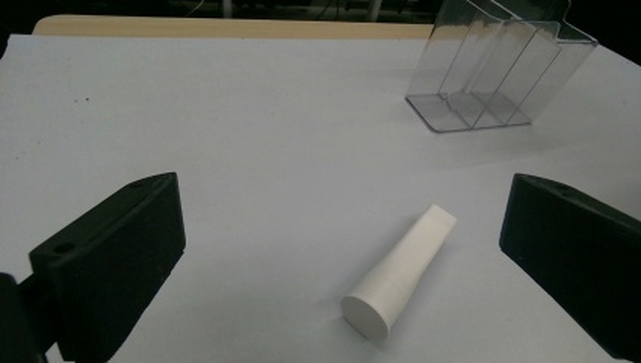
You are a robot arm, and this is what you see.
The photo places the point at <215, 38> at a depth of 0.342 meters.
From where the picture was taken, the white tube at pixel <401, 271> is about 0.167 meters away.
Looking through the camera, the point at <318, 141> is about 0.260 meters away.
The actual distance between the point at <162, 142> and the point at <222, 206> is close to 0.072 meters.
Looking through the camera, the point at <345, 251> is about 0.197 meters away.
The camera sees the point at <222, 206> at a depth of 0.203 meters.
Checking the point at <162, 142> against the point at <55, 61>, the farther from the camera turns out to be the point at <55, 61>.
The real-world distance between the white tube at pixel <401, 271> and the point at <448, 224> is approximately 0.051 meters.
